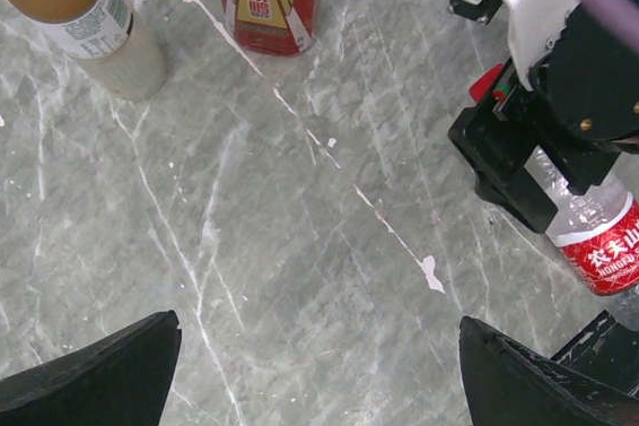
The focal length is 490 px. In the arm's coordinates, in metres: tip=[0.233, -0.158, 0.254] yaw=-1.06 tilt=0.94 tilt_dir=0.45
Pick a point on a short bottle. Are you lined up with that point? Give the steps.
Short bottle: pixel (603, 232)
Where the gripper would land if lowered straight down: (305, 304)
Offset right in the image ≈ 0.209 m
Offset up in the image ≈ 0.054 m
Image right, in the arm's axes = (cos(yaw), sin(yaw)) = (cos(-1.06), sin(-1.06)) = (0.489, -0.872)
Image up, in the arm's axes = (-sin(yaw), cos(yaw)) = (0.872, 0.489)
Move = offset right · image right + offset up · image up = 0.209 · (0.489, -0.872) + 0.054 · (0.872, 0.489) = (0.149, -0.156) m
Goal = tip + move = (0.233, -0.158) + (0.149, -0.156) = (0.382, -0.314) m
Length of the move = √(0.149² + (-0.156)²) = 0.216 m
Lined up (within 0.02 m)? 0.216 ≥ 0.02, so no
